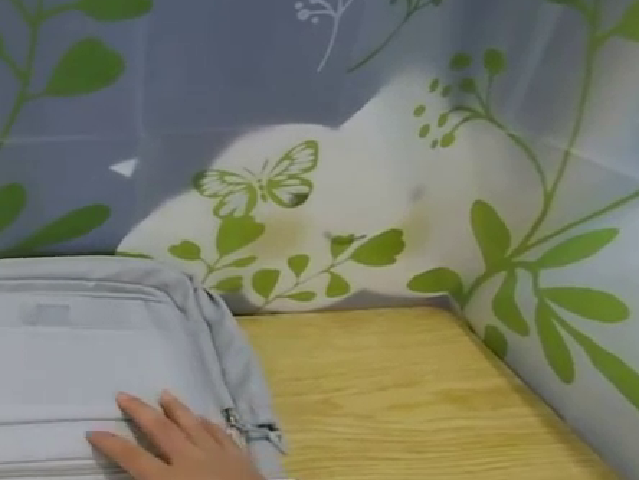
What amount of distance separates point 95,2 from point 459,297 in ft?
1.797

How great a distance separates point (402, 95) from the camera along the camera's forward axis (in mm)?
692

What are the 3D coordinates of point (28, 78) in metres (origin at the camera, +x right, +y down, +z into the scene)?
(-0.218, -0.140, 0.524)

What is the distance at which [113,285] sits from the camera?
63.3 cm

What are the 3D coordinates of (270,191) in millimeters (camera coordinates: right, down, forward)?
(-46, -51, 695)

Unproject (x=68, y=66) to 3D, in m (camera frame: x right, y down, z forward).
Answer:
(-0.188, -0.150, 0.532)

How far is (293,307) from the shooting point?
2.719 feet

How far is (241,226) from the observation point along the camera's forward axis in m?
0.719

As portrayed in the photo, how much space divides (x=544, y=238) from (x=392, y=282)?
0.157 m

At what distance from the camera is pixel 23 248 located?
639mm

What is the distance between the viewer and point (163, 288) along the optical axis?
653 mm

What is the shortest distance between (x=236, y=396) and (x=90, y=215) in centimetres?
22.1

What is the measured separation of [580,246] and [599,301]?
0.300 ft

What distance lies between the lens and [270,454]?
559 millimetres

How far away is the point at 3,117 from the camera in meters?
0.536

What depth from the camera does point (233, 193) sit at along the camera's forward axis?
2.252 ft
